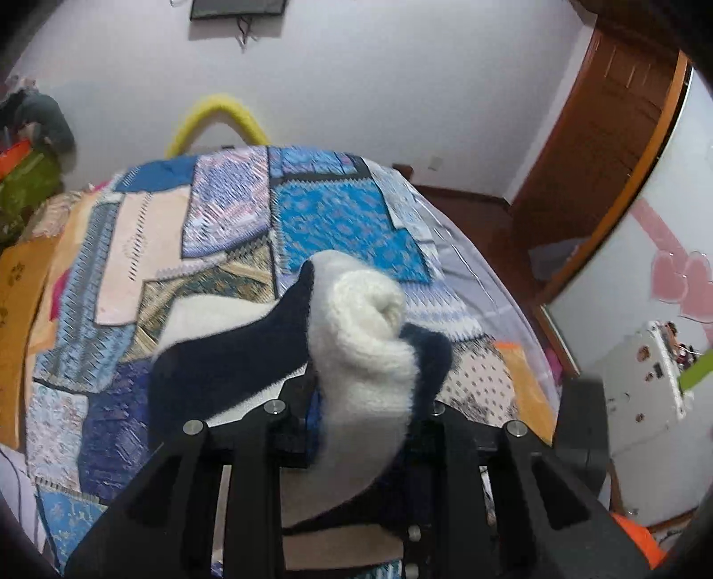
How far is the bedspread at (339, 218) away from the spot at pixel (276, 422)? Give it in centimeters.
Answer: 46.7 centimetres
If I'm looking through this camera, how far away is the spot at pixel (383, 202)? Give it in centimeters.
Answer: 52.8 centimetres
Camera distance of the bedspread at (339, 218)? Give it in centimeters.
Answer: 50.8 centimetres
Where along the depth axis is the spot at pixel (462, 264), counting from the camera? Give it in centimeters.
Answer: 53.8 centimetres
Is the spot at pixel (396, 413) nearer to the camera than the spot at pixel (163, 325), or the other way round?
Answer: the spot at pixel (396, 413)
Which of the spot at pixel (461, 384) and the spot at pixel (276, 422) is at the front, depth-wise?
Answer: the spot at pixel (276, 422)
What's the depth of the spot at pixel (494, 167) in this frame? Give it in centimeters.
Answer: 173.2 centimetres
